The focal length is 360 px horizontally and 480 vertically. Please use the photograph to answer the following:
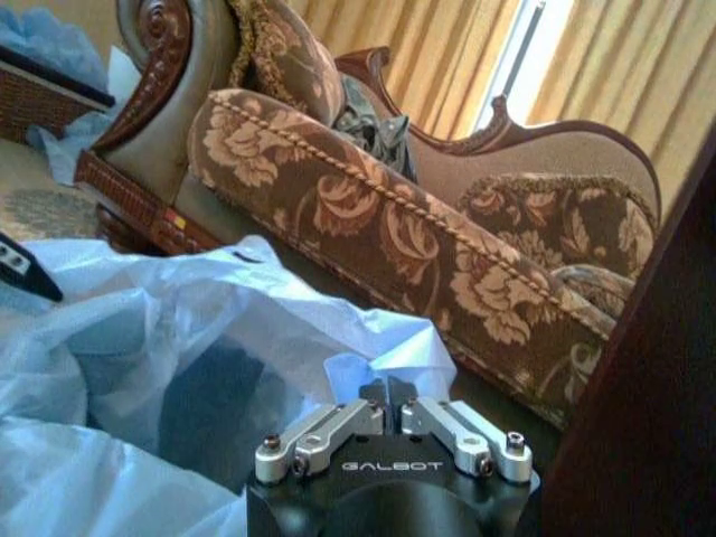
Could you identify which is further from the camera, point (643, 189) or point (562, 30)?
point (562, 30)

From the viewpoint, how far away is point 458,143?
1671 millimetres

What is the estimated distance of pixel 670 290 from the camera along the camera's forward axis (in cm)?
44.9

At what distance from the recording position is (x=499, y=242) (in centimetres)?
80.7

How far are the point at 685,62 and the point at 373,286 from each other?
2320 mm

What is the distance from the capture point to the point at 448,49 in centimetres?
222.6

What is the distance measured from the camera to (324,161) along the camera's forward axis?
2.646 ft

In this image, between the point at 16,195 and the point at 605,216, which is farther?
the point at 605,216

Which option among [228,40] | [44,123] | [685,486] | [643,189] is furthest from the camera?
[643,189]

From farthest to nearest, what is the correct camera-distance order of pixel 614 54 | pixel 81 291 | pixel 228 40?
pixel 614 54, pixel 228 40, pixel 81 291

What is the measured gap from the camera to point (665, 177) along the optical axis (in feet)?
6.72

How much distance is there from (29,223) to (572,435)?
117.9 centimetres

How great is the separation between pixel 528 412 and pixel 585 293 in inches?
11.47

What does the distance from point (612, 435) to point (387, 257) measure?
1.479 ft

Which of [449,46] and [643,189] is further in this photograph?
[449,46]

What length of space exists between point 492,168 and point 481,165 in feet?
0.16

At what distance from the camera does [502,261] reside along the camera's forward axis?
2.540ft

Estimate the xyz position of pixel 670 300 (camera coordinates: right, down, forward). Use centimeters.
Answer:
(38.5, 2.3, 45.0)

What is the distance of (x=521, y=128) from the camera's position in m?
1.65

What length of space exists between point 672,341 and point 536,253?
2.943 ft

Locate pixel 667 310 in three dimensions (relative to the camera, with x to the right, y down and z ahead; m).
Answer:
(0.382, 0.032, 0.451)

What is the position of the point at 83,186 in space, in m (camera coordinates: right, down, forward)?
(-0.731, -0.177, 0.944)

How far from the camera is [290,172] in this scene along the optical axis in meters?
0.81
